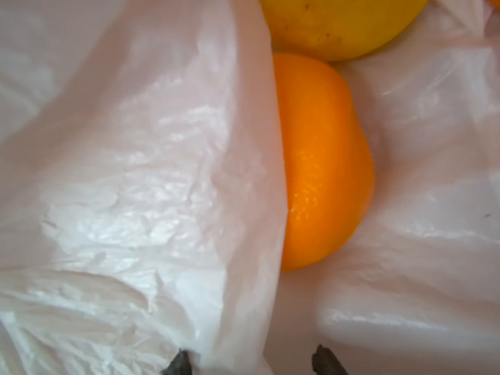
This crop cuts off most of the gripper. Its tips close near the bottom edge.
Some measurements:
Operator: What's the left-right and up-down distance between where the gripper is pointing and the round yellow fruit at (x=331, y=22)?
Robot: Right: 0.025 m, up: 0.100 m.
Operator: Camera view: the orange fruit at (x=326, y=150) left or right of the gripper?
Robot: Right.
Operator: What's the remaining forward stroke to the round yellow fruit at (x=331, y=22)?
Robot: 0.035 m.
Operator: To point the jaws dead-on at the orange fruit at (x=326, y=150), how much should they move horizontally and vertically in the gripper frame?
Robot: Right: 0.022 m, up: 0.069 m.
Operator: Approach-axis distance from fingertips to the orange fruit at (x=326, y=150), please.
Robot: 0.013 m.
